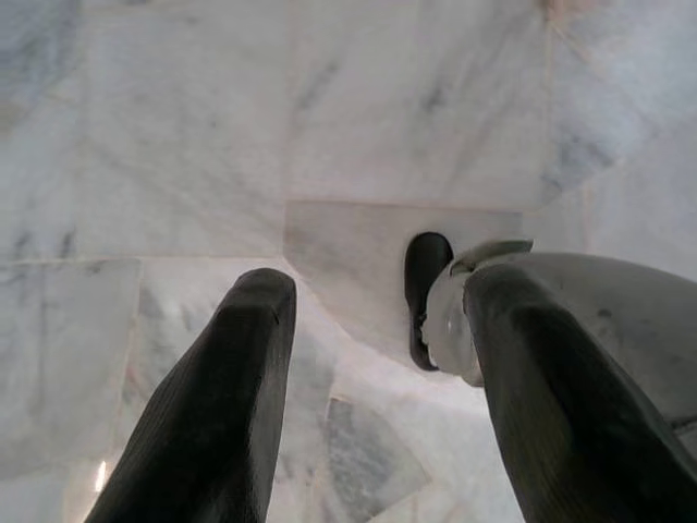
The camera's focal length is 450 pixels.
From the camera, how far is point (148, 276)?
The camera is 65.1 cm from point (148, 276).
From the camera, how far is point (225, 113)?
Estimated at 62.6 cm.
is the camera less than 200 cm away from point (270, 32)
Yes.
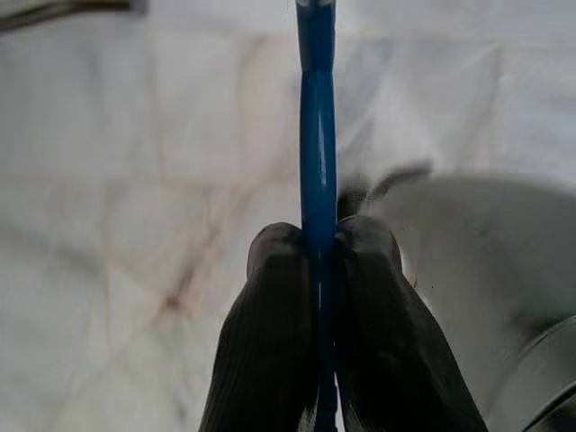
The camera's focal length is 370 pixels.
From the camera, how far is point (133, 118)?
The camera is 63.2 cm from point (133, 118).
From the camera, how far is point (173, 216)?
Estimated at 64.4 cm.
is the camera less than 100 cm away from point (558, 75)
Yes.
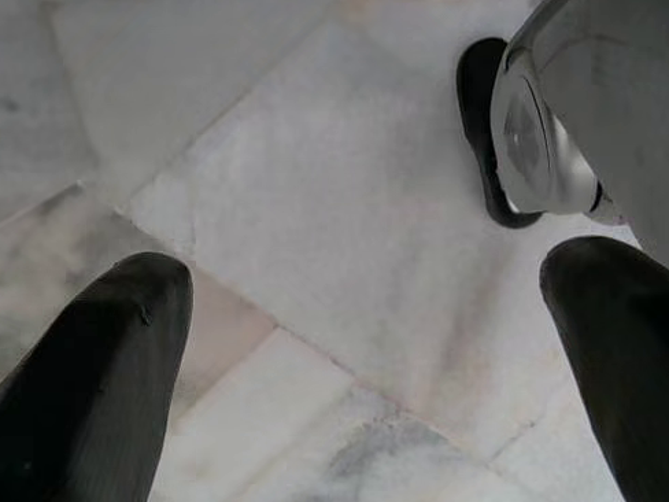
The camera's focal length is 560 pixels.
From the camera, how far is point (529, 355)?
The camera is 62.6 cm from point (529, 355).
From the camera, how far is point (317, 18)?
Estimated at 56.7 cm.
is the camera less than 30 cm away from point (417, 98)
No.
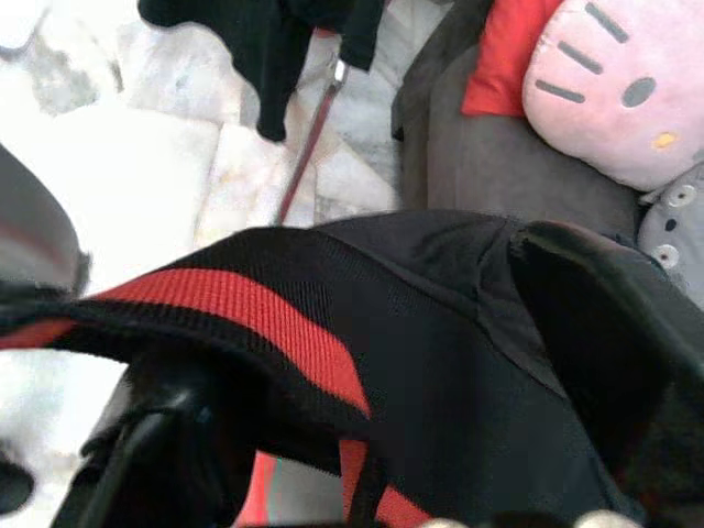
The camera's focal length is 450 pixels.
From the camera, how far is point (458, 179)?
The camera is 77.8 cm from point (458, 179).
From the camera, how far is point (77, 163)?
Estimated at 82.8 cm.
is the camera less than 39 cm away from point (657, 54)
No.
